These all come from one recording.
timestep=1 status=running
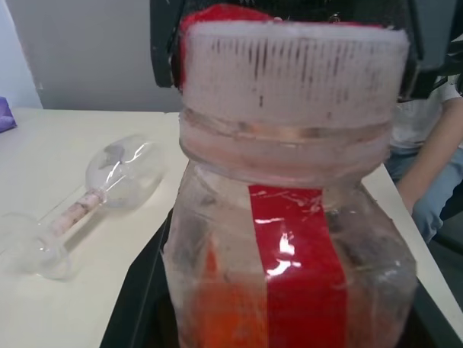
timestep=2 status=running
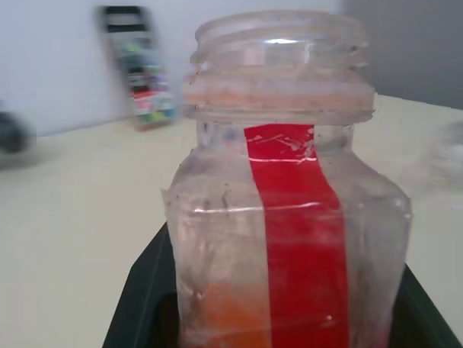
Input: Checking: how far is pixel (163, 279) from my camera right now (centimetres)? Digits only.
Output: 6.5
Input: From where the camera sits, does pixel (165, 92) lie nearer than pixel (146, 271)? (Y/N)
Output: N
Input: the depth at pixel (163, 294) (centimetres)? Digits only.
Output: 6.2
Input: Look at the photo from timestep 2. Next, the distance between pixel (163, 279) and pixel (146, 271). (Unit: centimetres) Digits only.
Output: 0.5
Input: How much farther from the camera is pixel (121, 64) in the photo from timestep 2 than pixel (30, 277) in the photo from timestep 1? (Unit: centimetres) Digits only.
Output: 25.2
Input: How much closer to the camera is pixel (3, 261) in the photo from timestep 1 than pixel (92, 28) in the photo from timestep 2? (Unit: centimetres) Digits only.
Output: 23.2
